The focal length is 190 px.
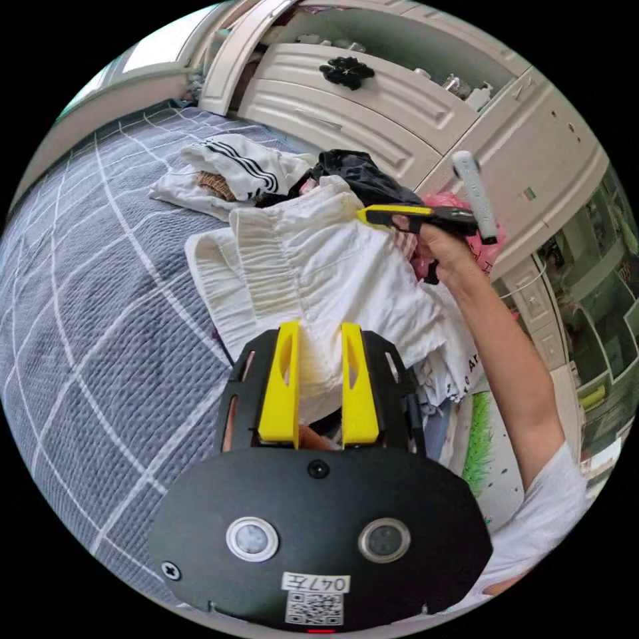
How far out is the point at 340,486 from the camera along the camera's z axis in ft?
0.137

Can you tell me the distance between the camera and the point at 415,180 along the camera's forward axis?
1.540 feet

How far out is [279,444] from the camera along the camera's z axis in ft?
0.200

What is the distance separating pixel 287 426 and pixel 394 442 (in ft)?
0.134

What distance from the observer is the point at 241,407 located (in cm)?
6.9

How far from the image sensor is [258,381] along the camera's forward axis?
8.0 centimetres

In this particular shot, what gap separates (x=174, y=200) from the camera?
9.71 inches

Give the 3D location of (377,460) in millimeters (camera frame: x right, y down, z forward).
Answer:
(17, 42, 48)

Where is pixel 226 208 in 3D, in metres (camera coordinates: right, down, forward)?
(-0.179, -0.218, 0.279)

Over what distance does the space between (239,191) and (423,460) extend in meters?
0.415

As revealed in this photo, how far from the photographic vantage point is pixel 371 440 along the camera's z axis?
6.1 cm

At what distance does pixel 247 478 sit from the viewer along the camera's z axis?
4.2 cm

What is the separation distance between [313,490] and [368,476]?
1.7 centimetres

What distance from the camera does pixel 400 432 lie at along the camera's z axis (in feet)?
0.204

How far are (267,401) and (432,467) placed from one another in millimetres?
67

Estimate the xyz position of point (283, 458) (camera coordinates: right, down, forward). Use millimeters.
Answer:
(-12, 41, 48)
